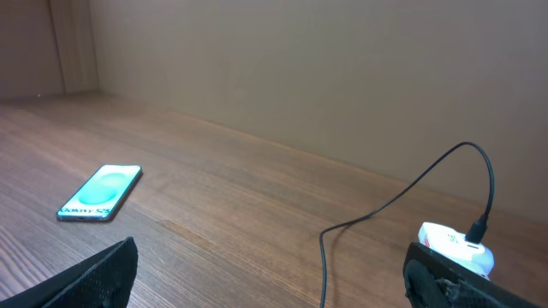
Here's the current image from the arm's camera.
**Question:** What forward distance along the gripper's axis separates the fingertips from the phone (m)? Just the number.
**Answer:** 0.248

**Question:** What forward distance along the gripper's axis separates the fingertips from the white adapter (m)? Just the number.
**Answer:** 0.128

**Question:** sideways move needed to align with the white adapter (m)?
**Answer:** right by 0.184

**Question:** How far is the phone displaced sideways from the gripper fingers (m)?
**Answer:** left by 0.250

